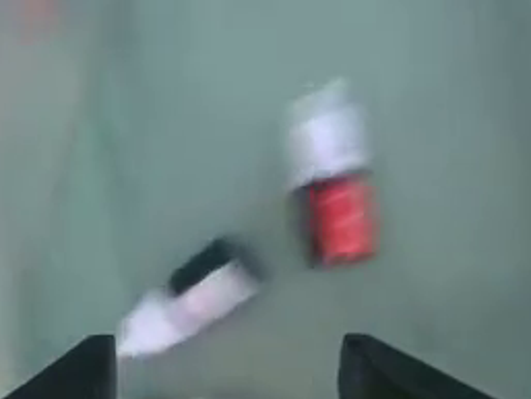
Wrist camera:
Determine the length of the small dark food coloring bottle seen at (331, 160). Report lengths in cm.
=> 5.2 centimetres.
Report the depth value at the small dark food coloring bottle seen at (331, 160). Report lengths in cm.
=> I'd say 19.6 centimetres.
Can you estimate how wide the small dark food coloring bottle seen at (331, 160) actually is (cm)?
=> Roughly 2.1 centimetres.
